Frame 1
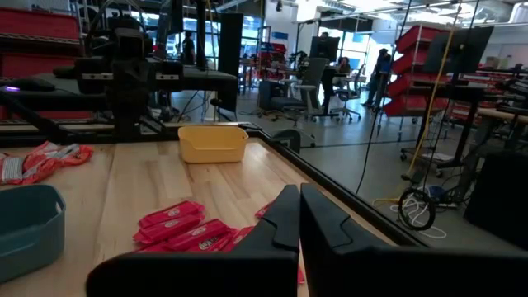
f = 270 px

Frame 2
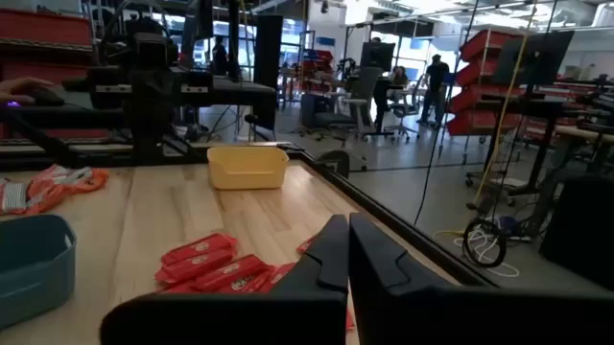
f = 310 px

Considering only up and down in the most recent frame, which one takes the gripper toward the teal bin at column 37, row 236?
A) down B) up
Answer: A
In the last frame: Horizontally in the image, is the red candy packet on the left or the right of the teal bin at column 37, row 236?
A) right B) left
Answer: A
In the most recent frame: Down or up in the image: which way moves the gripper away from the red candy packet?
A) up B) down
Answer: A
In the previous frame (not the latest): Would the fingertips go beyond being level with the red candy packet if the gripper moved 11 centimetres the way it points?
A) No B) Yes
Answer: A
